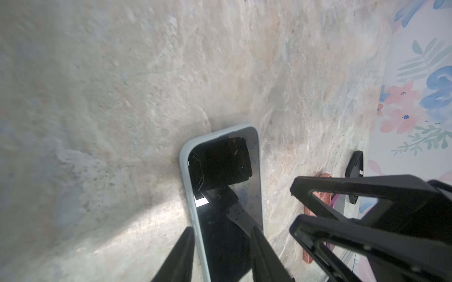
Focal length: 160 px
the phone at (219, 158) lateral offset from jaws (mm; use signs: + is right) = -1
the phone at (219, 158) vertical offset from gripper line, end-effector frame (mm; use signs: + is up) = 25
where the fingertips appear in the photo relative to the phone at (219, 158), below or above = below
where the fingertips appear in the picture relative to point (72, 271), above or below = above
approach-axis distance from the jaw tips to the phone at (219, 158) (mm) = 43
